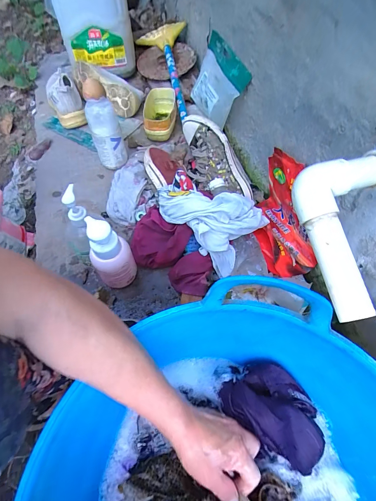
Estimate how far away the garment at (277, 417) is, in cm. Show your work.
Endpoints: (225, 382), (316, 464)
Physical size: about 15.7 cm
Size in pixels = sqrt((316 - 225)^2 + (464 - 382)^2) = 122 px
Focal length: about 280 px
Distance = focal length * physical size / size in pixels = 280 * 15.7 / 122 = 36.0 cm
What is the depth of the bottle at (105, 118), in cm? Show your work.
Endpoints: (88, 77), (117, 169)
Physical size: about 21.4 cm
Size in pixels = sqrt((117 - 88)^2 + (169 - 77)^2) = 96 px
Distance = focal length * physical size / size in pixels = 280 * 21.4 / 96 = 62.4 cm
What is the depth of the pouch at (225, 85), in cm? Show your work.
Endpoints: (213, 30), (222, 129)
Physical size: about 25.1 cm
Size in pixels = sqrt((222 - 213)^2 + (129 - 30)^2) = 99 px
Distance = focal length * physical size / size in pixels = 280 * 25.1 / 99 = 71.0 cm
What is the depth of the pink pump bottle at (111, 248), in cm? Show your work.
Endpoints: (90, 216), (118, 288)
Physical size: about 13.0 cm
Size in pixels = sqrt((118 - 90)^2 + (288 - 216)^2) = 77 px
Distance = focal length * physical size / size in pixels = 280 * 13.0 / 77 = 47.3 cm
